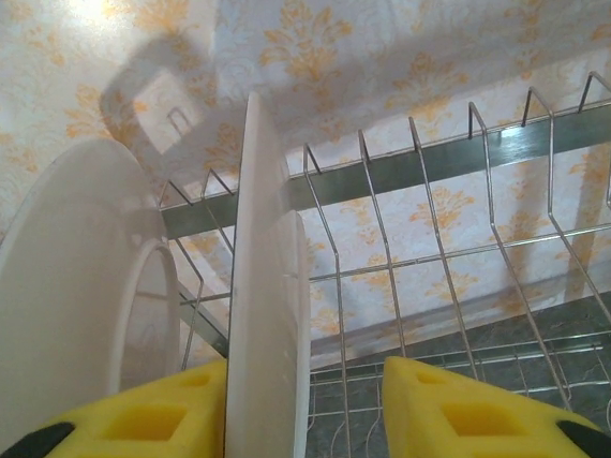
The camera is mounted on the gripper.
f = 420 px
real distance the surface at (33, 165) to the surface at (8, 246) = 24.7 cm
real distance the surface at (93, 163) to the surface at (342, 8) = 18.1 cm
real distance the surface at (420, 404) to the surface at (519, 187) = 34.9 cm
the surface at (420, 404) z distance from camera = 7.0 cm
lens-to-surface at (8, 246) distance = 9.7 cm
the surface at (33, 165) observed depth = 30.2 cm
